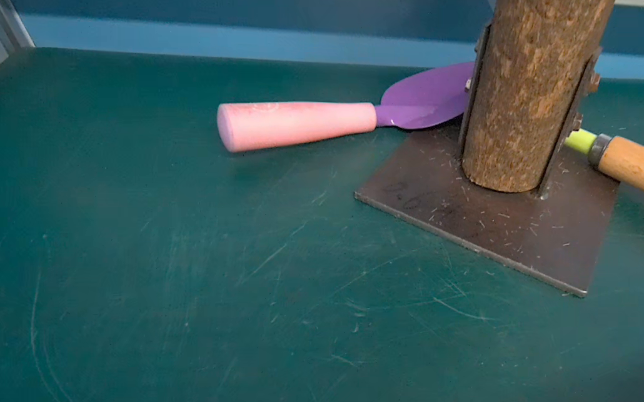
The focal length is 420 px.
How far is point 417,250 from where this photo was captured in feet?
0.710

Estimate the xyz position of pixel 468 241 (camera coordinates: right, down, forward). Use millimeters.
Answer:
(78, 20, 214)

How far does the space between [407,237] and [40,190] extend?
7.94 inches

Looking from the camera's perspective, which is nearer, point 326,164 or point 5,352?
point 5,352

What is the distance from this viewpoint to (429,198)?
0.239 meters

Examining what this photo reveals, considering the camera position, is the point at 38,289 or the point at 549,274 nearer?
the point at 549,274

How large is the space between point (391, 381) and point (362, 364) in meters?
0.014

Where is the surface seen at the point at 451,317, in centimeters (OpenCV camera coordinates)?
(6.1, 5.1, 18.6)

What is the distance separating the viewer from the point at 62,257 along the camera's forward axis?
0.767 feet

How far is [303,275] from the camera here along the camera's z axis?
0.693ft

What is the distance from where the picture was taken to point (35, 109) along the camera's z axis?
0.332 meters

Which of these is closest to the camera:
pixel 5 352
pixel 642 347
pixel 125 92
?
pixel 642 347

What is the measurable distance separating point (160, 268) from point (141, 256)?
0.013m

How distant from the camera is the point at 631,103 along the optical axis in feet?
1.026

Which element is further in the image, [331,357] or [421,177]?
[421,177]

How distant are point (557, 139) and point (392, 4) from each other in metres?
0.203

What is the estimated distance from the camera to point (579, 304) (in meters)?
0.185

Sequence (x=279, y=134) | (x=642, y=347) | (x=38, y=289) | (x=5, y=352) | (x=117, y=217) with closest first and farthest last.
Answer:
1. (x=642, y=347)
2. (x=5, y=352)
3. (x=38, y=289)
4. (x=117, y=217)
5. (x=279, y=134)

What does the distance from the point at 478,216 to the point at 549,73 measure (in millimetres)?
76

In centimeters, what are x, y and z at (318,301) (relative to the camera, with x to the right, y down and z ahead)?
(-0.1, 4.5, 20.0)

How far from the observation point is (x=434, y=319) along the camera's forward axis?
18.6 centimetres

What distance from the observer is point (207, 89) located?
0.341 m

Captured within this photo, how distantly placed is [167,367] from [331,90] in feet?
0.718
